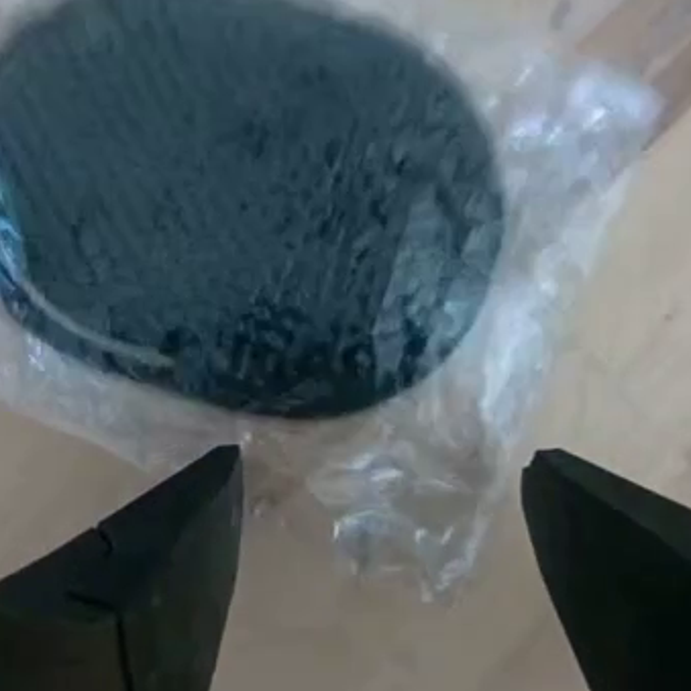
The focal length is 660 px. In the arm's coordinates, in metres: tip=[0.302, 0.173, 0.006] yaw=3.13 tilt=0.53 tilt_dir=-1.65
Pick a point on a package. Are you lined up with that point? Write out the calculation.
Package: at (213, 221)
Going straight down, the gripper lands at: (376, 471)
Error right in the picture ≈ -0.029 m
Error up in the picture ≈ 0.043 m
Picture right, in the arm's axes = (cos(yaw), sin(yaw)) = (cos(3.13), sin(3.13)) = (-1.000, 0.012)
Picture up, in the arm's axes = (-sin(yaw), cos(yaw)) = (-0.012, -1.000)
Move = error right * picture right + error up * picture up = -0.029 * (-1.000, 0.012) + 0.043 * (-0.012, -1.000) = (0.028, -0.043) m
New position = tip + move = (0.302, 0.173) + (0.028, -0.043) = (0.330, 0.130) m
Length of the move = sqrt(0.028^2 + (-0.043)^2) = 0.051 m
Lined up (within 0.02 m)? 0.051 >= 0.02, so no
